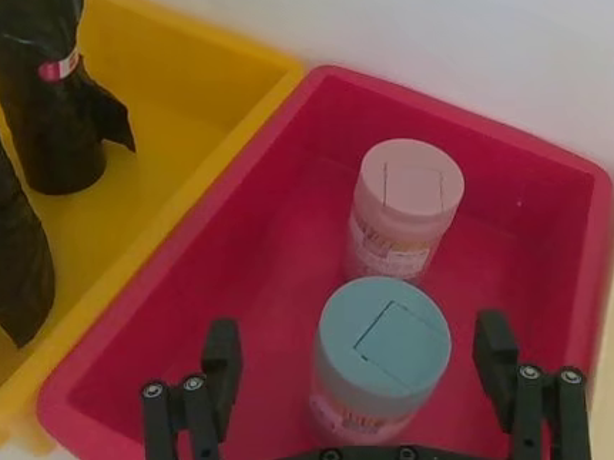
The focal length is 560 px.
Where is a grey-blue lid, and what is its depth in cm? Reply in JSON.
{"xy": [383, 342], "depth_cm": 20.3}
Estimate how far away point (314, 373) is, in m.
0.219
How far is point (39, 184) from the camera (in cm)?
32.0
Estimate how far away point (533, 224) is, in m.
0.334
